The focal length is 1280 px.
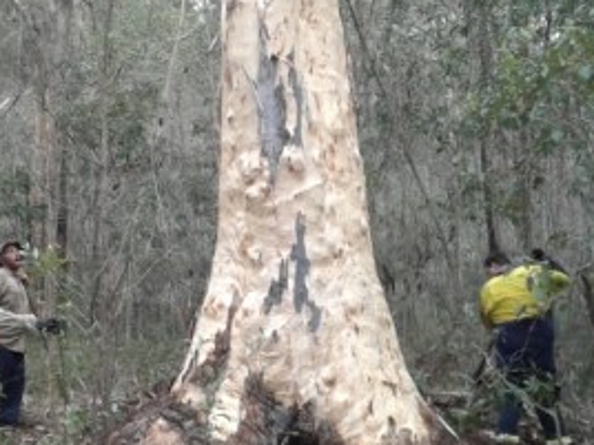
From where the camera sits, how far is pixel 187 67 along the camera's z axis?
18.2m

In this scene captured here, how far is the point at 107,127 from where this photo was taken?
16.5 metres

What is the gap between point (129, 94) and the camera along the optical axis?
17.7 m

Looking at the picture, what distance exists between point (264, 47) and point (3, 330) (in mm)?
2363

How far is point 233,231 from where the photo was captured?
286 inches

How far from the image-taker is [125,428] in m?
7.00

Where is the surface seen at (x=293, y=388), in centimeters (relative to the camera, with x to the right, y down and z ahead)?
(-2, 90, 697)

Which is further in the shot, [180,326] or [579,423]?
[180,326]

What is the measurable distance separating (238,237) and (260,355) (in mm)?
700

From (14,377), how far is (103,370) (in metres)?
2.28

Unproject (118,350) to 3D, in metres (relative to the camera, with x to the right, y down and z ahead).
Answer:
(-1.18, 0.85, 8.48)

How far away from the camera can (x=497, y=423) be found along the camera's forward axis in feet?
26.2

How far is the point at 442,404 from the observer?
8466mm

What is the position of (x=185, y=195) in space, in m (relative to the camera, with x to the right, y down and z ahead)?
(-1.42, -0.34, 16.19)

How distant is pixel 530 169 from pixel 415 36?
18.4 feet

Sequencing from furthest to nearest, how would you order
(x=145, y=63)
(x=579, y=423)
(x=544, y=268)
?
(x=145, y=63) > (x=579, y=423) > (x=544, y=268)

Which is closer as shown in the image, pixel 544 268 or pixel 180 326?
pixel 544 268

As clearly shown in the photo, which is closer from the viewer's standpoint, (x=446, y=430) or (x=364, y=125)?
(x=446, y=430)

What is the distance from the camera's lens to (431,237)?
1517 centimetres

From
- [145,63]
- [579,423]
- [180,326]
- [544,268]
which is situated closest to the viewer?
[544,268]

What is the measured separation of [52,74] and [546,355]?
10742 millimetres

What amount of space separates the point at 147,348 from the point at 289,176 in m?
5.55

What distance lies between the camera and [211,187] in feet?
59.3
